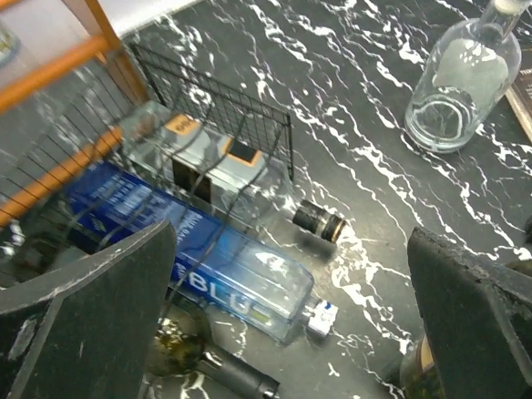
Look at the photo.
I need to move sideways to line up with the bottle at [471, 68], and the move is 18.6 centimeters to the right.
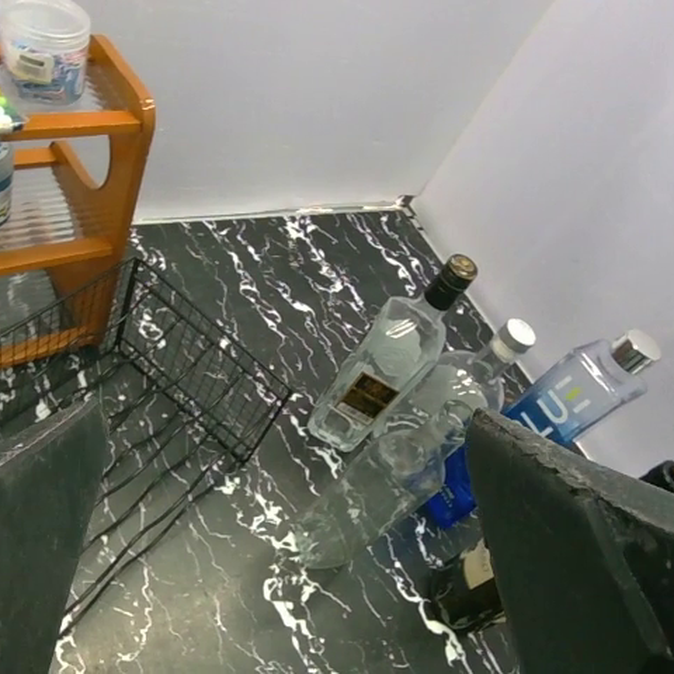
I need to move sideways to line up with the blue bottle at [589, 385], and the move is 25.7 centimeters to the right.
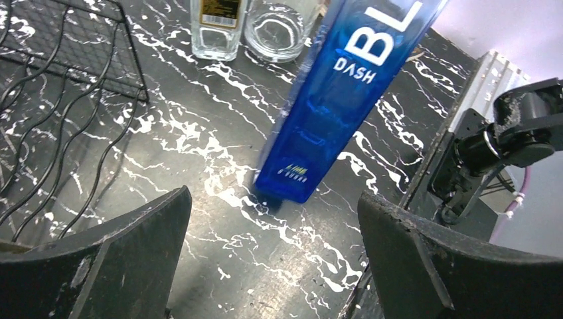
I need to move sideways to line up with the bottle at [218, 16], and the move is 6.6 centimeters to the left.
